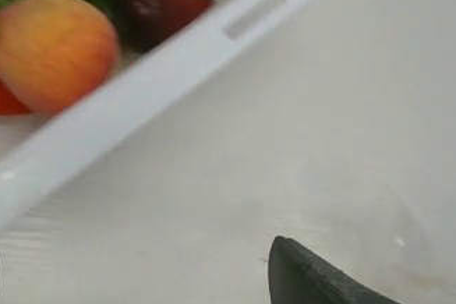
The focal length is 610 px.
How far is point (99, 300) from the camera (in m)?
0.379
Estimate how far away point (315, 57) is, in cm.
46.3
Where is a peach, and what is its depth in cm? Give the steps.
Location: (52, 55)
Edge pixels: (6, 85), (97, 9)
Size in the image = sqrt((97 - 6)**2 + (85 - 9)**2) = 119 px
True size ~ 5.9 cm
Distance = focal length * true size / size in the image = 610 * 5.9 / 119 = 30.2 cm
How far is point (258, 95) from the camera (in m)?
0.440
